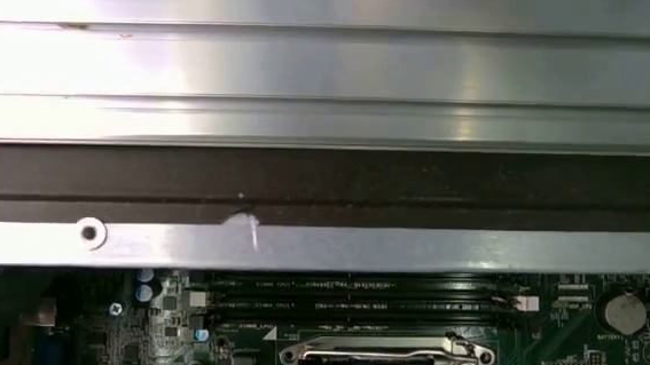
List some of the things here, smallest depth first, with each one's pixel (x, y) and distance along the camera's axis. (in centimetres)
- silver metal washer: [93, 232]; 6.8 cm
- blue cylindrical capacitor: [145, 293]; 20.7 cm
- blue cylindrical capacitor: [145, 275]; 20.9 cm
- black RAM slot: [230, 284]; 21.3 cm
- black RAM slot: [244, 299]; 21.4 cm
- black RAM slot: [352, 317]; 21.5 cm
- black RAM slot: [347, 302]; 21.5 cm

